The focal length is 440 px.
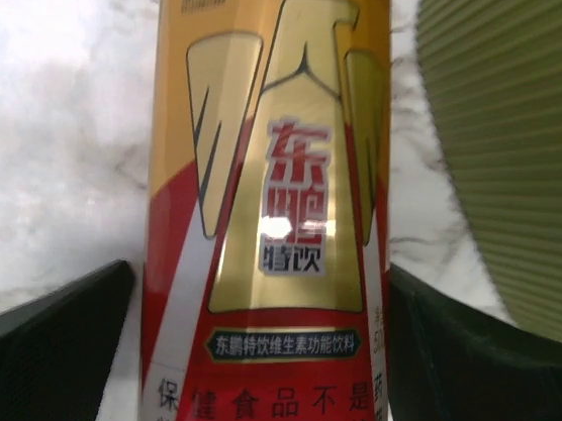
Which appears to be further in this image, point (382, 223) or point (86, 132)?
point (86, 132)

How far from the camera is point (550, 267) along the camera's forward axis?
14.9 cm

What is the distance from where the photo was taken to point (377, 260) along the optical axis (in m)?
0.11

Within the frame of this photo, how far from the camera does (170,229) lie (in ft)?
0.34

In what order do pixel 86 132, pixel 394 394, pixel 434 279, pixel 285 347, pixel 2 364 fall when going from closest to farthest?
pixel 2 364 → pixel 285 347 → pixel 394 394 → pixel 86 132 → pixel 434 279

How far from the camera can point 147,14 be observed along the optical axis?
0.15 metres

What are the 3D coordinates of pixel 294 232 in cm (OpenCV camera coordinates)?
(0.3, 0.5, 9.8)

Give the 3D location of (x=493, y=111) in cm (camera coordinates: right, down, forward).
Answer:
(6.9, -3.2, 14.4)

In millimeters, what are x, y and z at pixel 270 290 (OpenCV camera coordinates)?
(-2, 18, 98)

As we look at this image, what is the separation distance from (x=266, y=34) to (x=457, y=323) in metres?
0.07

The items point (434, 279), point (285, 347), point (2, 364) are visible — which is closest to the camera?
point (2, 364)

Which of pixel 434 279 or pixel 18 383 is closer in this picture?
pixel 18 383

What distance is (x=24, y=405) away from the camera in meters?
0.08

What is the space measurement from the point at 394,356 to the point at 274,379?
0.129ft

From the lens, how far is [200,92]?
0.10 meters

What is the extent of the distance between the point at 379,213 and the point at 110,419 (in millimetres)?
119

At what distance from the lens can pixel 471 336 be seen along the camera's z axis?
83 millimetres

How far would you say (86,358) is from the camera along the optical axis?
109 millimetres

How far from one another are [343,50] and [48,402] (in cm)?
10.0

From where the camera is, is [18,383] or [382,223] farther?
[382,223]

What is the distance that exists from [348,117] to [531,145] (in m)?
0.07

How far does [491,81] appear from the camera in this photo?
0.14 m

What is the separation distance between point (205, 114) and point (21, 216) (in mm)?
84
